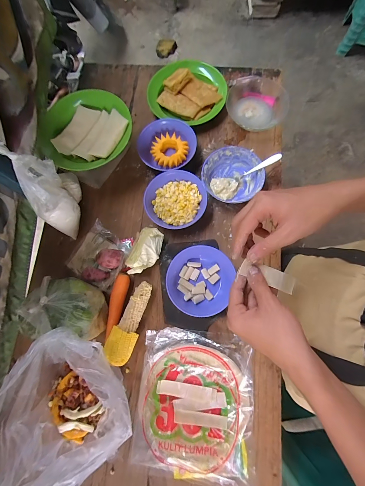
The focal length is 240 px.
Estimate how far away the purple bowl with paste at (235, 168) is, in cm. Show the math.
Opposite edges: (200, 174), (266, 174)
Physical size ~ 16.3 cm
Size in pixels = 266 - 200 = 66 px
Distance from the camera = focal length * physical size / size in pixels = 240 * 16.3 / 66 = 59.3 cm
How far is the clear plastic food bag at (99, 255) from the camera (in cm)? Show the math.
Opposite edges: (113, 233), (85, 281)
Physical size ~ 13.1 cm
Size in pixels = sqrt((113 - 85)**2 + (281 - 233)**2) = 56 px
Distance from the camera = focal length * physical size / size in pixels = 240 * 13.1 / 56 = 56.1 cm
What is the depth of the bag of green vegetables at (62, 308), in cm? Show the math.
Opposite edges: (17, 310), (107, 310)
Physical size ~ 18.3 cm
Size in pixels = 107 - 17 = 90 px
Distance from the camera = focal length * physical size / size in pixels = 240 * 18.3 / 90 = 48.8 cm
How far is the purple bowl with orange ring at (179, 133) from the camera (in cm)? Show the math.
Opposite edges: (136, 144), (197, 144)
Physical size ~ 15.9 cm
Size in pixels = 197 - 136 = 61 px
Distance from the camera = focal length * physical size / size in pixels = 240 * 15.9 / 61 = 62.6 cm
